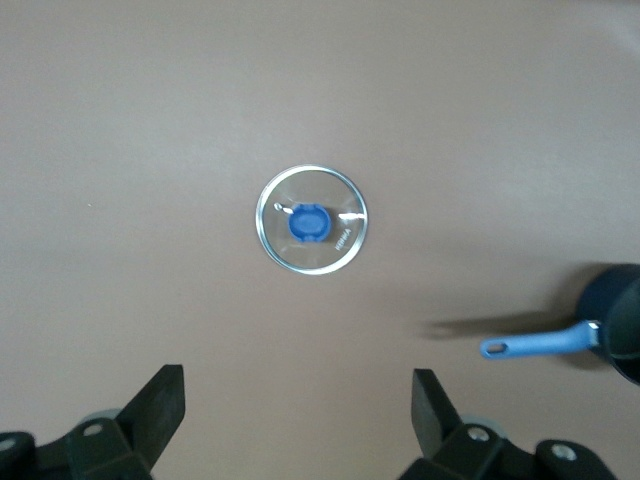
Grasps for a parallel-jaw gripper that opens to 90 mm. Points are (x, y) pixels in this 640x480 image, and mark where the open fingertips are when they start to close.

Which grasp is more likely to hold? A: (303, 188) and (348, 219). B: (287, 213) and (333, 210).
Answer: B

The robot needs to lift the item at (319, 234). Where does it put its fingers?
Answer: [[293, 200], [327, 242]]

